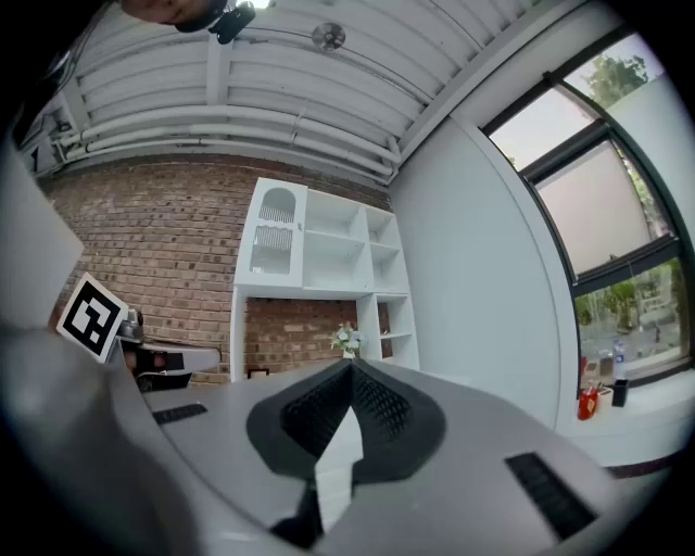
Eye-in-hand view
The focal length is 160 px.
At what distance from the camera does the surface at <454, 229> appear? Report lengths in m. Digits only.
1.035
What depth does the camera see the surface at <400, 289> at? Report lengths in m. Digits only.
1.018
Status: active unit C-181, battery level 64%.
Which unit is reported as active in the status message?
The active unit is C-181.
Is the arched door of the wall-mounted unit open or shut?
It is shut.
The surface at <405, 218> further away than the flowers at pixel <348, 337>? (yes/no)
Yes
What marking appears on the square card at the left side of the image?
A black-and-white square fiducial pattern.
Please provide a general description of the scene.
The photograph is a wide-angle view of an interior room with a brick wall, a white shelving unit and a plain pale wall. A large dark-framed window on the right looks out onto greenery, and pipes run beneath a white ceiling. A grey device with black gripping parts occupies the foreground.
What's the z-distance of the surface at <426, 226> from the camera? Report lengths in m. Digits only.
1.270
